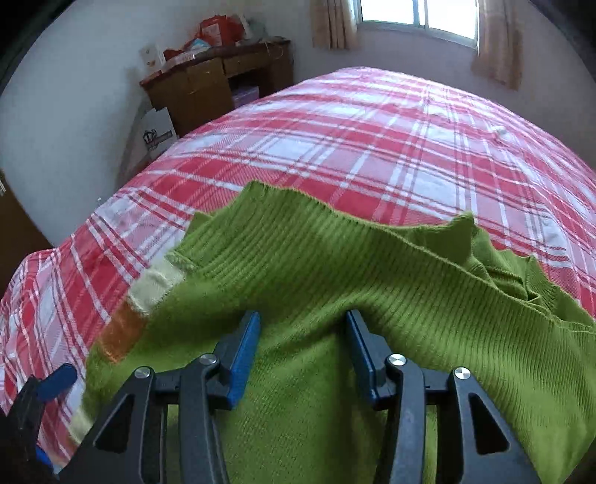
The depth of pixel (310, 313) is 11.7 cm.
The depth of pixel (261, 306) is 11.7 cm.
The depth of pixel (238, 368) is 7.7 cm.
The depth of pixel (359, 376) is 8.2 cm.
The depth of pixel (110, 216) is 20.7 cm.
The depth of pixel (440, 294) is 11.1 cm.
